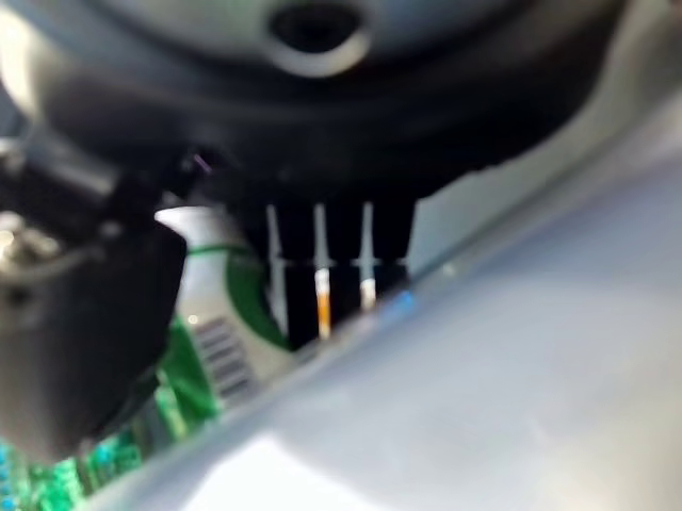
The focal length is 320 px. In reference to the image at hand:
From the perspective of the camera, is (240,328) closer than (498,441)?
No

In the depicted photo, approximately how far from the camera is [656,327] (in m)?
0.060

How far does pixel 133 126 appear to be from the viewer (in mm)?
64

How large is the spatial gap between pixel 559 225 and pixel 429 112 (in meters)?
0.041

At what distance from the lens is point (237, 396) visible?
0.277 feet

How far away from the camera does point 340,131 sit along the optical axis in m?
0.074

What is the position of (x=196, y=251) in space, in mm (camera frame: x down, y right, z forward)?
(-4, -40, 90)

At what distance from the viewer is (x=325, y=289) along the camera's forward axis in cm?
10.1

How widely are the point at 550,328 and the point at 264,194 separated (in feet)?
0.242

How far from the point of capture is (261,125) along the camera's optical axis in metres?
0.069

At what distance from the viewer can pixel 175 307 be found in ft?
0.251

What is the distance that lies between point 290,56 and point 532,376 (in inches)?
3.02

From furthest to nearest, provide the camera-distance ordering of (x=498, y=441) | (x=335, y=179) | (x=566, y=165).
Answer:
(x=566, y=165) > (x=335, y=179) > (x=498, y=441)

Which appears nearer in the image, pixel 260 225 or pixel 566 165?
pixel 260 225

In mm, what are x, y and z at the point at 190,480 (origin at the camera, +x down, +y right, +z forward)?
(51, -36, 77)

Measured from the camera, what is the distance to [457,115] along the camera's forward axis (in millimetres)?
75

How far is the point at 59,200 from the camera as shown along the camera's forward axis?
0.206ft

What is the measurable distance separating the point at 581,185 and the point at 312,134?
0.077 metres

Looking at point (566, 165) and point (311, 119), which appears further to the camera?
point (566, 165)

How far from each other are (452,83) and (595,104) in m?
0.063

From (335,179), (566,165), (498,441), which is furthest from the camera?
(566,165)

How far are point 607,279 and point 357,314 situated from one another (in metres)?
0.063

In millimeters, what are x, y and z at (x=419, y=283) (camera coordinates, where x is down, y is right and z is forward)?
(5, 25, 101)
